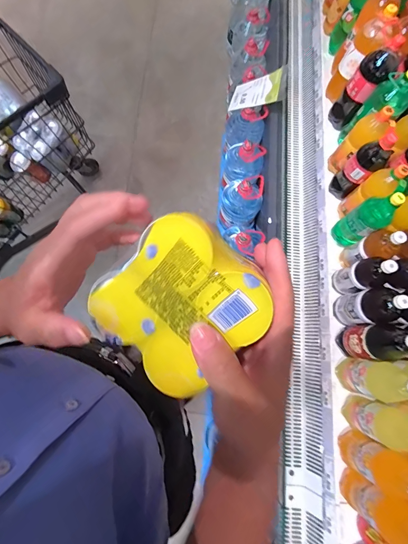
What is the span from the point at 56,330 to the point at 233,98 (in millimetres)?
1213

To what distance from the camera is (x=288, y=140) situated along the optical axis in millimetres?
1146

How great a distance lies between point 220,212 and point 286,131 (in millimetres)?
388

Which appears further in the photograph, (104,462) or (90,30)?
(90,30)

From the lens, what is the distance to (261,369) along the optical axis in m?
0.246

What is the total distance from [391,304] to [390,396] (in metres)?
0.198

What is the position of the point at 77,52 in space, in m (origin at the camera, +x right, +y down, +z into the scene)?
(-0.615, -1.067, 1.464)

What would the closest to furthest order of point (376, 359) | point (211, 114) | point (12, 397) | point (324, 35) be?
point (12, 397)
point (376, 359)
point (324, 35)
point (211, 114)

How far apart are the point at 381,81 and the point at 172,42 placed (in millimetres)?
982

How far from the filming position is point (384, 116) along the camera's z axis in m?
0.814

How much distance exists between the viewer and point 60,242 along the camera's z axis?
9.23 inches

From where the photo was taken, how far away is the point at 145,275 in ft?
0.770

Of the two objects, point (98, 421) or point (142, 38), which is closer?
point (98, 421)

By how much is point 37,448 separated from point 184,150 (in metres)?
1.507

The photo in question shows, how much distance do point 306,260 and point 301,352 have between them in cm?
30.0

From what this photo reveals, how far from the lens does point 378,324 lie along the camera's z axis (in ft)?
2.537

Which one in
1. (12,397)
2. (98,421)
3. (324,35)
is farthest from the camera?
(324,35)

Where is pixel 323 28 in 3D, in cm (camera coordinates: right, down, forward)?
(44.8, -91.7, 115.0)

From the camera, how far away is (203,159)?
1.537m

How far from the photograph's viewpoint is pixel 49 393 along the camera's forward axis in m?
0.299

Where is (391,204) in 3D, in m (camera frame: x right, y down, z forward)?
(0.455, -0.166, 0.779)

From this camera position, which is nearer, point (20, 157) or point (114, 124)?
point (20, 157)

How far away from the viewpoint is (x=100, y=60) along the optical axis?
147.9 cm
